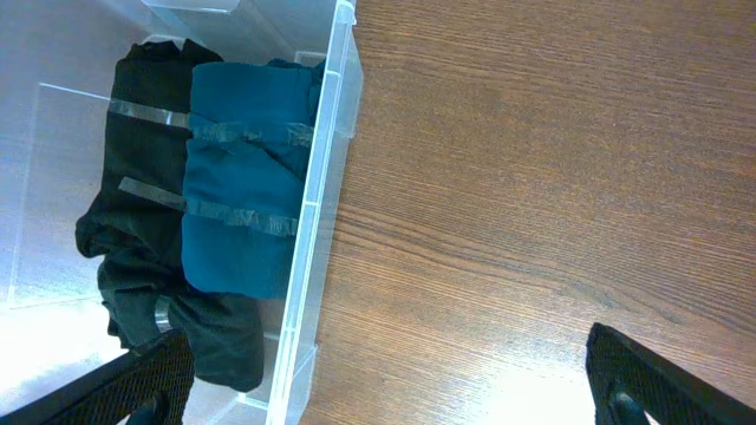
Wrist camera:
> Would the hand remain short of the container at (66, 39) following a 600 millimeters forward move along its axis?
No
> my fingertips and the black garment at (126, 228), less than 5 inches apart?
No
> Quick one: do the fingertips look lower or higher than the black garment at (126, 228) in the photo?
In the photo, the fingertips appear lower than the black garment at (126, 228).
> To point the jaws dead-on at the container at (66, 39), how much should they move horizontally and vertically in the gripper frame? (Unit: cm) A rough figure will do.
Move 27 centimeters to the left and 7 centimeters up.
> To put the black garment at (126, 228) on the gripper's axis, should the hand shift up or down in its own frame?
You'd move down.
